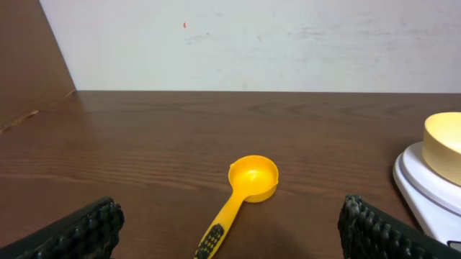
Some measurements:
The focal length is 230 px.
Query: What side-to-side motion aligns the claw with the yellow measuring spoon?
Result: right: 3.1 centimeters
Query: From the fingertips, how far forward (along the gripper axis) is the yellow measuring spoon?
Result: approximately 20.2 centimeters
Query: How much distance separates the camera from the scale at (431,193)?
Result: approximately 25.8 centimeters
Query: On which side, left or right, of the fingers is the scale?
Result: right
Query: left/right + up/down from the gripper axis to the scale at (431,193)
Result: right: 22.3 centimeters, down: 10.6 centimeters
